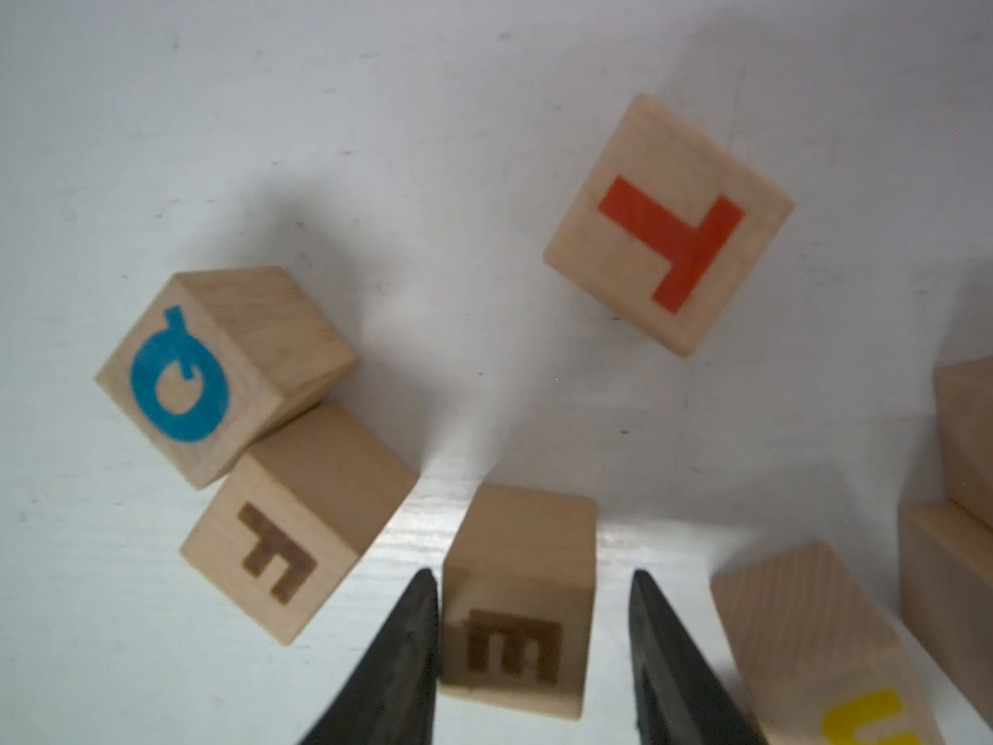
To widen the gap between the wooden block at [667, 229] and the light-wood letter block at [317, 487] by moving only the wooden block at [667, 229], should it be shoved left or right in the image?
right
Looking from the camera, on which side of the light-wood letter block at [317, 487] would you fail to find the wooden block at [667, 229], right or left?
left
